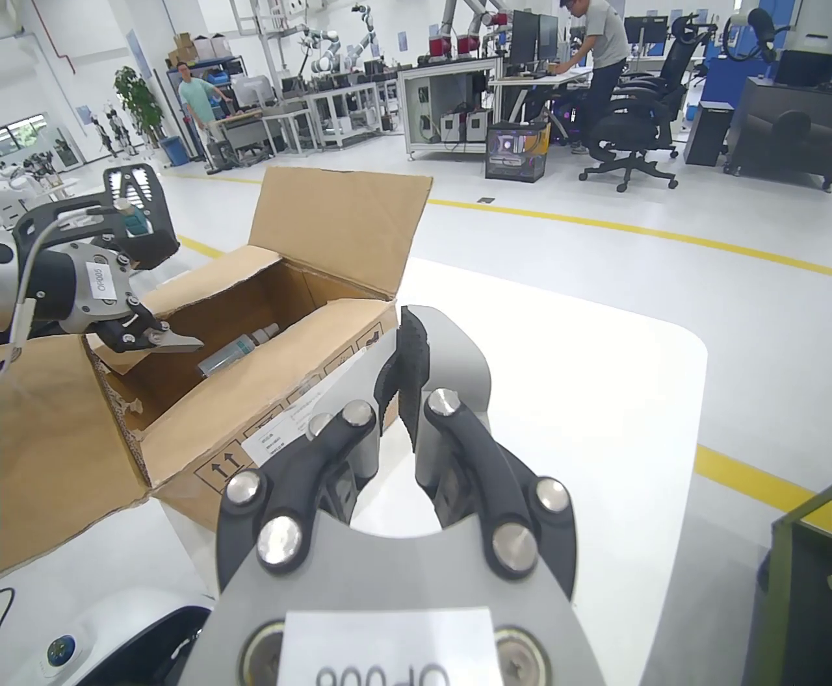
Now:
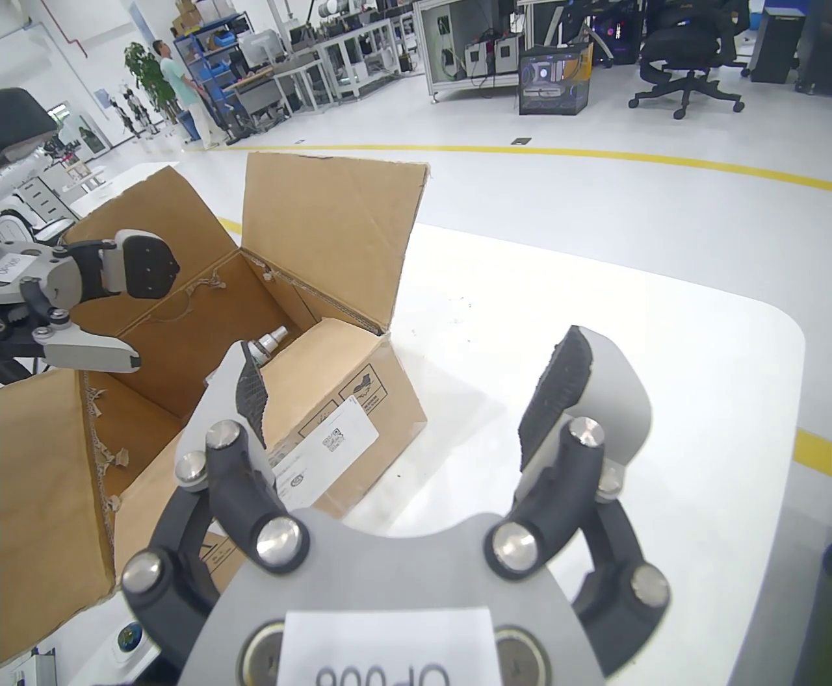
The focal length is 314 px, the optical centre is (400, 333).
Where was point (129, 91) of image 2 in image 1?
[112, 111]
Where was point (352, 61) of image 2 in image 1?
[338, 114]
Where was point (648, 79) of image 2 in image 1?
[596, 157]
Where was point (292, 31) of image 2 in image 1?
[284, 80]
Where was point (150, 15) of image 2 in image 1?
[147, 44]
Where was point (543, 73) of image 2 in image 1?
[507, 144]
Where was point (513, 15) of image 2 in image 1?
[484, 93]
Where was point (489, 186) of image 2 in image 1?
[457, 235]
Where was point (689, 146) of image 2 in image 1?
[628, 215]
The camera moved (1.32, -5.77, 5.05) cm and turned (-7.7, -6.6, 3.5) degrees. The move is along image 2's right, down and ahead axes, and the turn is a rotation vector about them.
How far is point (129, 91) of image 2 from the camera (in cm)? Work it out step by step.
In image 1: (112, 111)
Lens distortion: too large to triangulate
Depth ≈ 485.8 cm
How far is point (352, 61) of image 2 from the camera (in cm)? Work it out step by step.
In image 1: (338, 114)
Lens distortion: too large to triangulate
Depth ≈ 414.9 cm
